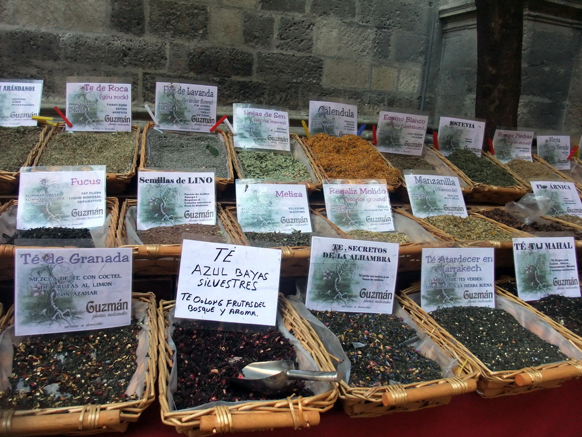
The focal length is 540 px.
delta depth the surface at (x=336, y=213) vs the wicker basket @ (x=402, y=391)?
Roughly 53.1cm.
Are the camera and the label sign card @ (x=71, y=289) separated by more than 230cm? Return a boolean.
False
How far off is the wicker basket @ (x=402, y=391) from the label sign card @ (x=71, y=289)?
Roughly 64.8cm.
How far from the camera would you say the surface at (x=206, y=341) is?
Roughly 107.7cm.
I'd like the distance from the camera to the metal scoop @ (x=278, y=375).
Roughly 94.7cm.
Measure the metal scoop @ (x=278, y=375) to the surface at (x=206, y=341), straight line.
Roughly 20.0cm.
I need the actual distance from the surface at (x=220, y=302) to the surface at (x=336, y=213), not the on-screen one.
Roughly 50.6cm.
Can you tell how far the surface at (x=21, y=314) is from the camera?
Roughly 100.9cm.
